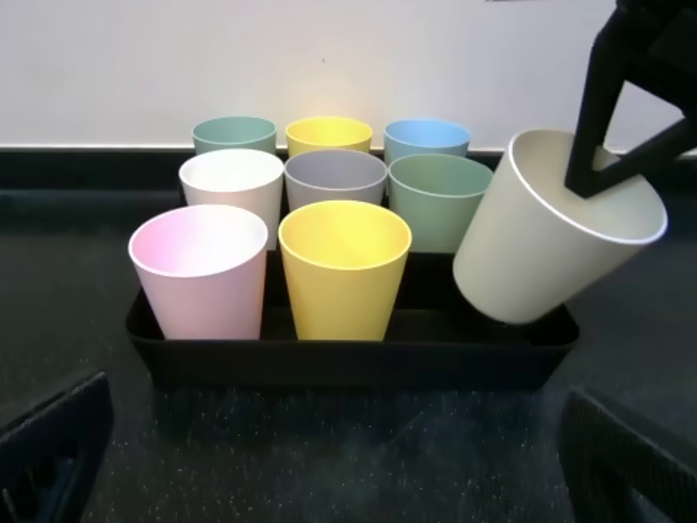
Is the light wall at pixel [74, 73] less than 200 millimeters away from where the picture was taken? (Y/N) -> N.
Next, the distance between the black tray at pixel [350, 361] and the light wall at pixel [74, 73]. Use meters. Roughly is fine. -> 0.39 meters.
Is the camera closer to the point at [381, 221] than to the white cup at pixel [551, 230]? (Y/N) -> N.
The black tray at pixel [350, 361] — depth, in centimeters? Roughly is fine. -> 27 centimeters.
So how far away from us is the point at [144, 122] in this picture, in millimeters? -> 462 millimeters.
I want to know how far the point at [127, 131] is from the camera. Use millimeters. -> 467 millimeters.
